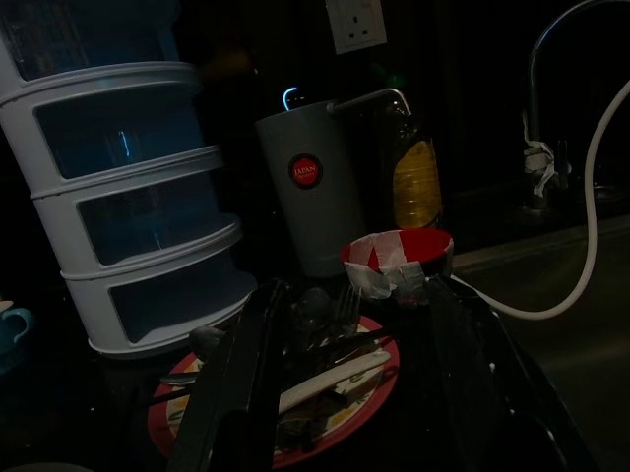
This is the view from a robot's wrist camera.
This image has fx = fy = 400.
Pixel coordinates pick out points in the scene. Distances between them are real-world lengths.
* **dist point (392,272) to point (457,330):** 321 millimetres.
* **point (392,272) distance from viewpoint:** 404 millimetres.
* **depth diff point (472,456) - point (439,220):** -579 millimetres.
